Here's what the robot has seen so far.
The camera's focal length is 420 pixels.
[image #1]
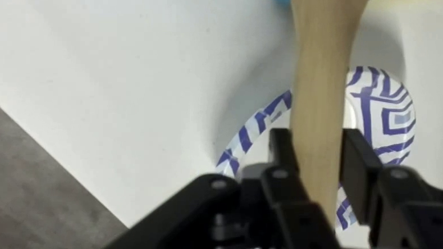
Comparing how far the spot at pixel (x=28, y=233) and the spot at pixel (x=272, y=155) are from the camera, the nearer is the spot at pixel (x=272, y=155).
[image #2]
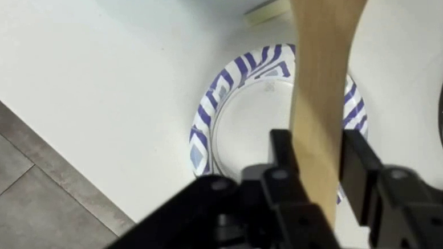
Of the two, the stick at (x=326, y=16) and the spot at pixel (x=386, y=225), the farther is the stick at (x=326, y=16).
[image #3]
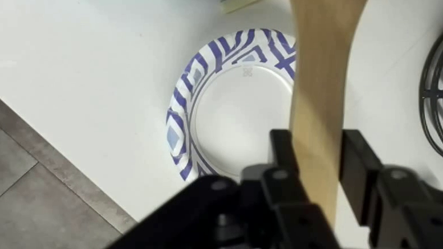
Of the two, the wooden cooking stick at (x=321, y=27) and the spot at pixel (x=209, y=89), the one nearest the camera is the wooden cooking stick at (x=321, y=27).
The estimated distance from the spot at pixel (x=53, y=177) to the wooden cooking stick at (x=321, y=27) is 113.6 cm.
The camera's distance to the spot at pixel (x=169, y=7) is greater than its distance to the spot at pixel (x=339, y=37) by 16.7 cm.
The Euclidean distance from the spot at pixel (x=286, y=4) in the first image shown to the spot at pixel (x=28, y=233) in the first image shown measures 136.1 cm.
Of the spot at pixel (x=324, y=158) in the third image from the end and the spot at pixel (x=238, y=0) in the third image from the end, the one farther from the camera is the spot at pixel (x=238, y=0) in the third image from the end.
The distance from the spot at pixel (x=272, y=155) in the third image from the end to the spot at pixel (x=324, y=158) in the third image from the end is 2.7 cm.
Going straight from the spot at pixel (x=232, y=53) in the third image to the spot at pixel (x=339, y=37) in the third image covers 16.4 cm.
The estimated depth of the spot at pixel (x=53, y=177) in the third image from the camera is 117.1 cm.
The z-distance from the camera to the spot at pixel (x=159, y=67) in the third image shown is 34.1 cm.
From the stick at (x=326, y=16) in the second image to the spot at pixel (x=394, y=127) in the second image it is 28.2 cm.
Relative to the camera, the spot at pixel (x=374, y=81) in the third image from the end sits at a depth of 24.1 cm.
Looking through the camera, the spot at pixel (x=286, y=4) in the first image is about 23.3 cm away.
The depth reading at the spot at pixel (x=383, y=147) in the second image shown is 39.6 cm.
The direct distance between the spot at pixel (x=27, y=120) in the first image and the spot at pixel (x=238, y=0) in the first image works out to 12.5 cm.
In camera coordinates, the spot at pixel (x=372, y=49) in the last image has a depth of 39.2 cm.
